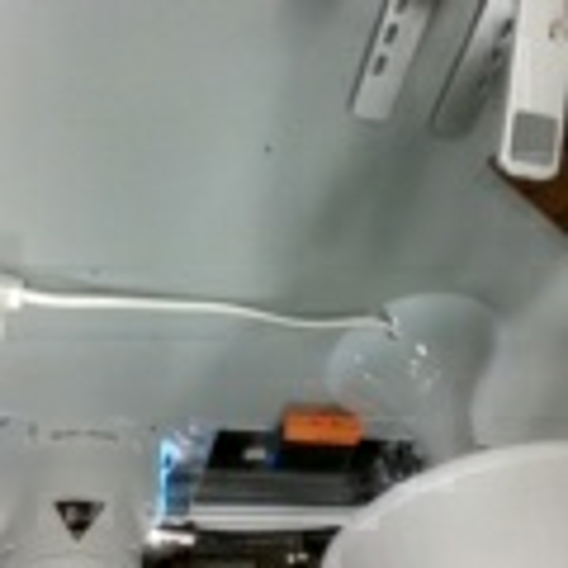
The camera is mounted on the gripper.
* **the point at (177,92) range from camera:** 34.7 centimetres
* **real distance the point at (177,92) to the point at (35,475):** 30.3 centimetres
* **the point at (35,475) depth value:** 50.8 centimetres
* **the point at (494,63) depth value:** 36.3 centimetres
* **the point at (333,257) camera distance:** 42.9 centimetres
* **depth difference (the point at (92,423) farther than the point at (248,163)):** 10.9 centimetres
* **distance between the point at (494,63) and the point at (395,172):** 7.4 centimetres
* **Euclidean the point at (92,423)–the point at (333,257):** 20.2 centimetres
